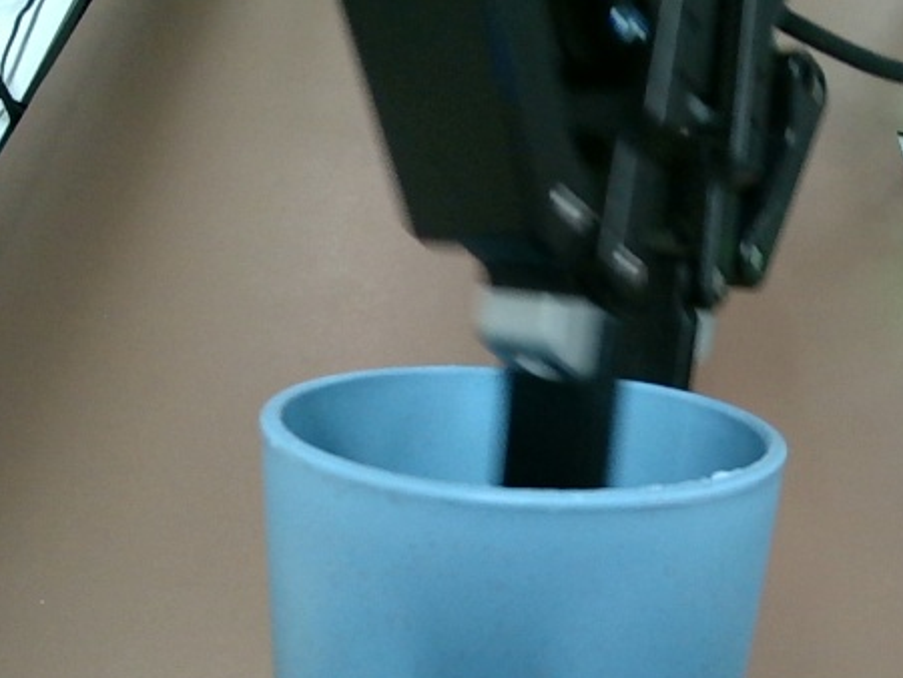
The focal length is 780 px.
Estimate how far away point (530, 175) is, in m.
0.13
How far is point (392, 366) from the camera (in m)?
0.65
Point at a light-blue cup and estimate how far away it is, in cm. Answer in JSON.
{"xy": [508, 664], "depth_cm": 9.4}
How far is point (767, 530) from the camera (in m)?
0.11
